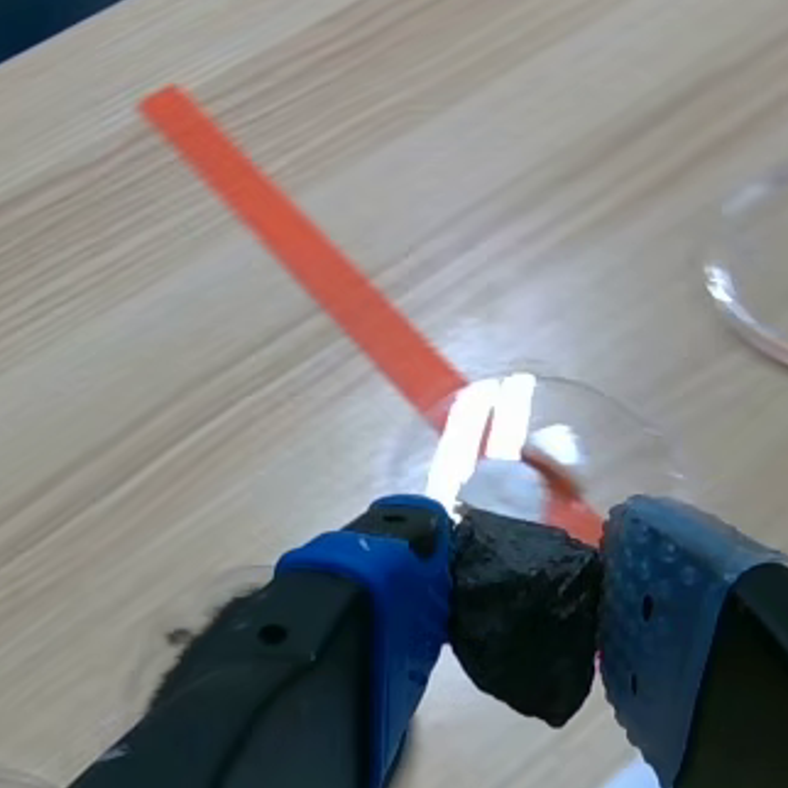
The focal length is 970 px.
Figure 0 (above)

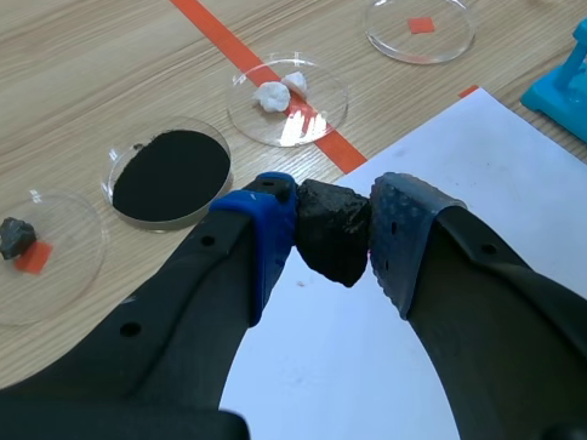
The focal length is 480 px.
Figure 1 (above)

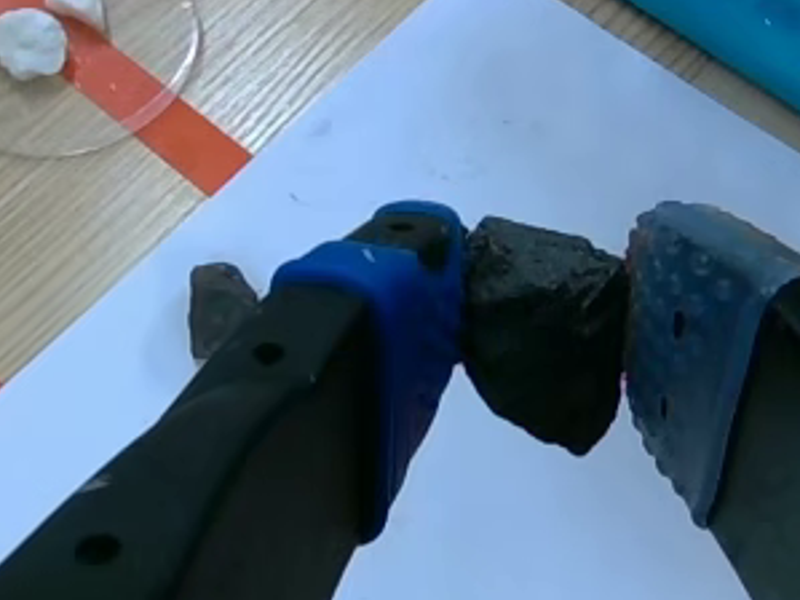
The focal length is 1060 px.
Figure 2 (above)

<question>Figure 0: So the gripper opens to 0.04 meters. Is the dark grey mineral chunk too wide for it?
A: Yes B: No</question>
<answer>B</answer>
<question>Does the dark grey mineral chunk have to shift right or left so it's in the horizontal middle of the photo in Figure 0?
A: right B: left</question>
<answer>B</answer>
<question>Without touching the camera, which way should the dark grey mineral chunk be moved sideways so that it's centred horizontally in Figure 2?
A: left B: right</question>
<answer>A</answer>
